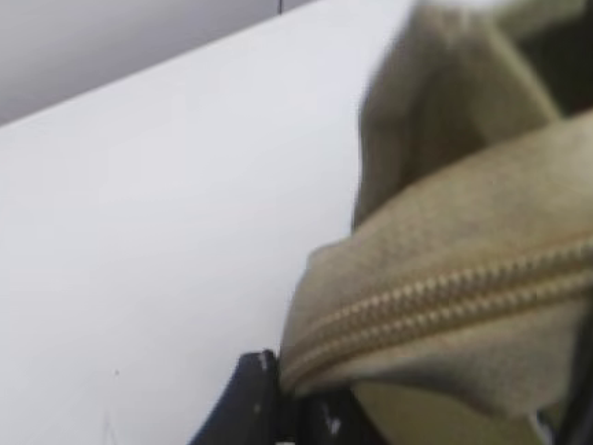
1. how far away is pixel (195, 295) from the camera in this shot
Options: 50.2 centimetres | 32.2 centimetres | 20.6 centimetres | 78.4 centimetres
32.2 centimetres
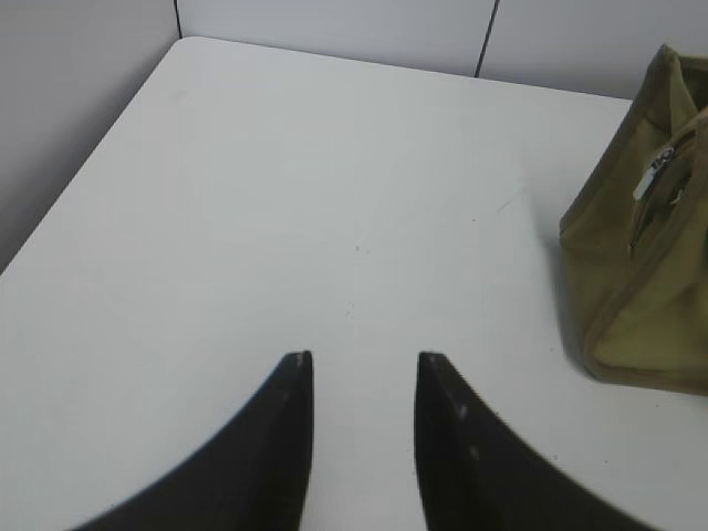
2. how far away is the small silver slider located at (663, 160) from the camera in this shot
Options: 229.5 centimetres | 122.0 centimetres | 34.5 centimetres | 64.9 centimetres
34.5 centimetres
